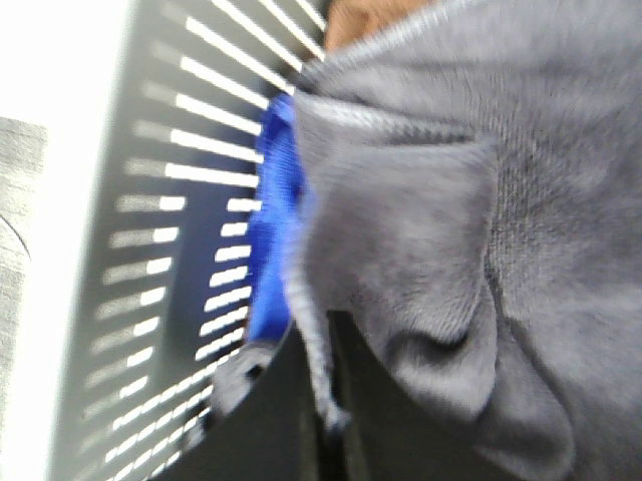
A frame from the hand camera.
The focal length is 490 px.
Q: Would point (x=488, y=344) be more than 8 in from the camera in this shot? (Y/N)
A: N.
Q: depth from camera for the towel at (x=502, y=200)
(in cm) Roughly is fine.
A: Roughly 16 cm.
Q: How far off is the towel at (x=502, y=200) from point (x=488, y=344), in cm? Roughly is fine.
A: approx 5 cm
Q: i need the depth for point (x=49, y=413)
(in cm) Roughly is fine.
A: Approximately 13 cm.
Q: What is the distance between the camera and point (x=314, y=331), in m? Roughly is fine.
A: Depth: 0.10 m.
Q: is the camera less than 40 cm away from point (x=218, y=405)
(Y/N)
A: Y.
